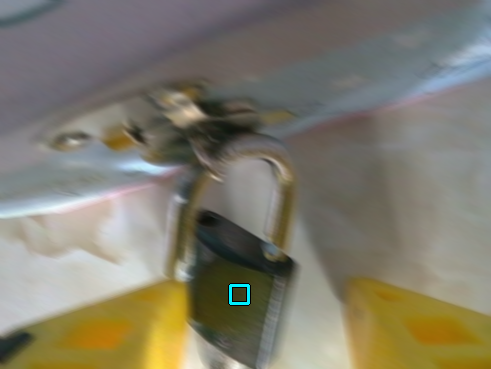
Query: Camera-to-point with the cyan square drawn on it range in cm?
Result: 8.6 cm
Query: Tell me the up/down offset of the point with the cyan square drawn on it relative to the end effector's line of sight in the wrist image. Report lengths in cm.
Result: up: 0.6 cm
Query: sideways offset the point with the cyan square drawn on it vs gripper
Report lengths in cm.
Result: left: 0.7 cm
